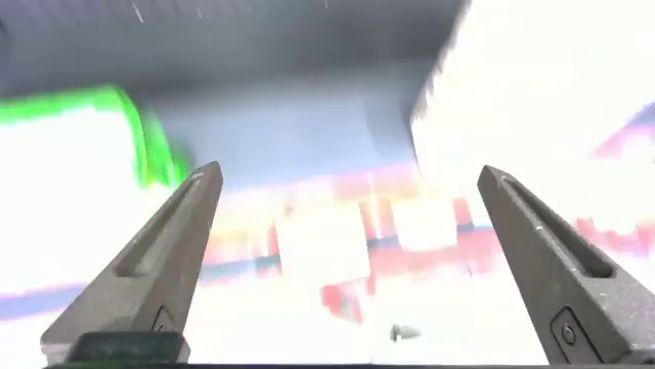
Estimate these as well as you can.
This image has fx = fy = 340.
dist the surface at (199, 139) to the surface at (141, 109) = 7.9 cm
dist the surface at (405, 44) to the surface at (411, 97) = 8.5 cm
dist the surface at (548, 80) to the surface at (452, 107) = 8.0 cm
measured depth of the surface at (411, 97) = 39.4 cm
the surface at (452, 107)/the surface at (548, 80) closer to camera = the surface at (548, 80)
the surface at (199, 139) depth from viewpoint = 35.5 cm
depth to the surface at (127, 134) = 24.2 cm
